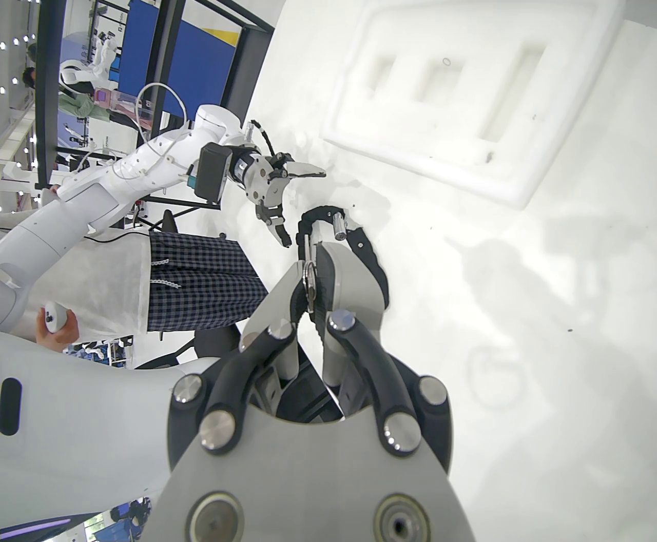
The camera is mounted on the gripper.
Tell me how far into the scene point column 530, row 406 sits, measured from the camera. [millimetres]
241 millimetres.
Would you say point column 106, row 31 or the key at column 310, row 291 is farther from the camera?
Point column 106, row 31.
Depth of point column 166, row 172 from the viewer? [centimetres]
44.8 centimetres.
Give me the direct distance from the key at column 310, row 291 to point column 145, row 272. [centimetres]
78.6 centimetres.
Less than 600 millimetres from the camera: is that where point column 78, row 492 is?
Yes.
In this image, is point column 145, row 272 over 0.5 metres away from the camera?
Yes.
